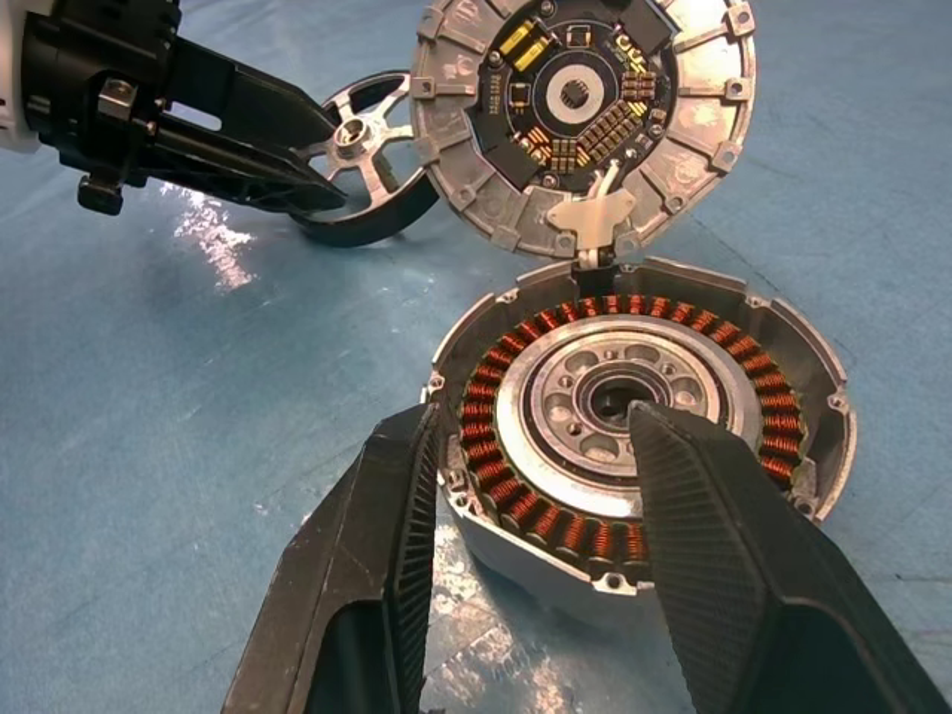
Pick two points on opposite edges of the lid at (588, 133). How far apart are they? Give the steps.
Actual size ≈ 8.8 cm
Endpoints: (415, 133), (745, 133)
Size in pixels = 745 − 415 = 330 px
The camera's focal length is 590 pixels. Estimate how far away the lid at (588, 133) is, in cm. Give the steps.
Distance from the camera = focal length × actual size / size in pixels = 590 × 8.8 / 330 = 15.7 cm
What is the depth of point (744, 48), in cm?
14.8
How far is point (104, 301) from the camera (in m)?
0.24
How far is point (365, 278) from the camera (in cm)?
22.9
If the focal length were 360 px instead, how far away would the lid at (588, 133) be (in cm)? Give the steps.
Distance from the camera = focal length × actual size / size in pixels = 360 × 8.8 / 330 = 9.6 cm
